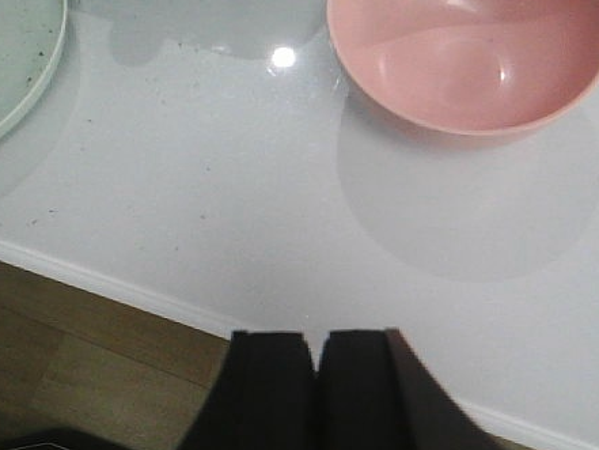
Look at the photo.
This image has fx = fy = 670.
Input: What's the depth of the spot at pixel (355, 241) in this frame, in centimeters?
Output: about 34.0 cm
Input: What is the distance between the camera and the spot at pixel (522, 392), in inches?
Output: about 12.3 in
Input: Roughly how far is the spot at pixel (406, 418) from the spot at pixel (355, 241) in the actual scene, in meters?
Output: about 0.254 m
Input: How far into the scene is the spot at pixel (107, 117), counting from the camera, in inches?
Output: about 14.4 in
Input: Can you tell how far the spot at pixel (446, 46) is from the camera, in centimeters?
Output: about 36.0 cm
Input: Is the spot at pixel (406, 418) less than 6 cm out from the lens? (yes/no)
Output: no
